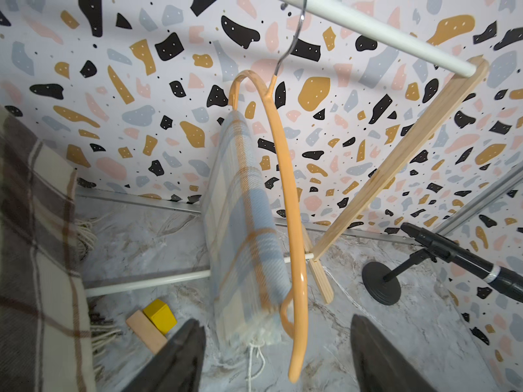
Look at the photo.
Depth aside, aligning with the thin metal hook at (294, 42) needs a move of 0.02 meters to the right and 0.14 meters up.
Straight-line range from the fingertips to the yellow block: 0.36 meters.
The forward distance from the fingertips along the gripper's pointing direction to the thin metal hook at (294, 42) is 0.31 meters.
